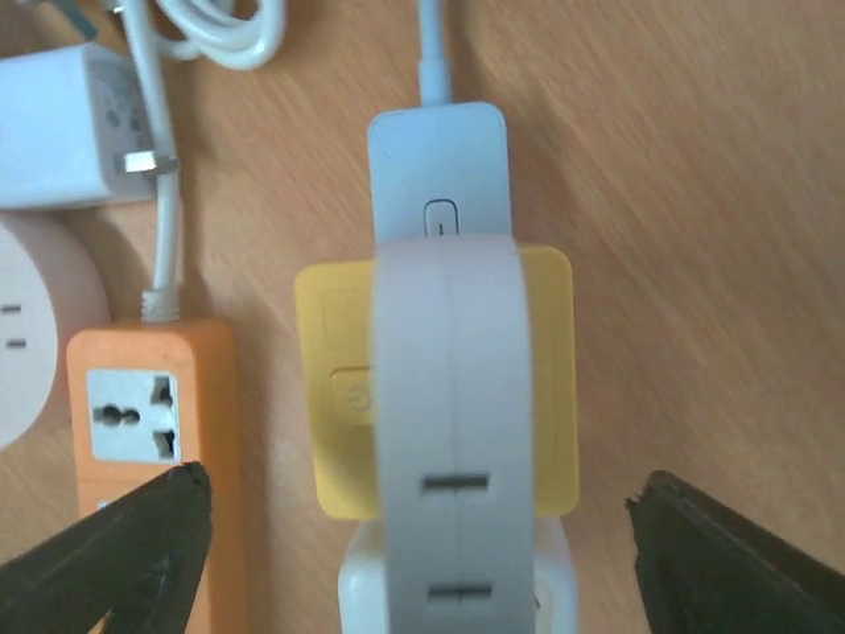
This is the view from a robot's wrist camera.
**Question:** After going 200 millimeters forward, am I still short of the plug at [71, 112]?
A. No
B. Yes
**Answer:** A. No

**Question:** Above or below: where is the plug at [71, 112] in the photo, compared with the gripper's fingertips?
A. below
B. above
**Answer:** B. above

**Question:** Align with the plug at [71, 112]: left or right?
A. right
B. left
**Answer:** B. left

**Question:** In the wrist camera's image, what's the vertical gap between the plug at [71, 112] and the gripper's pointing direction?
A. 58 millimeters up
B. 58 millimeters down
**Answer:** A. 58 millimeters up

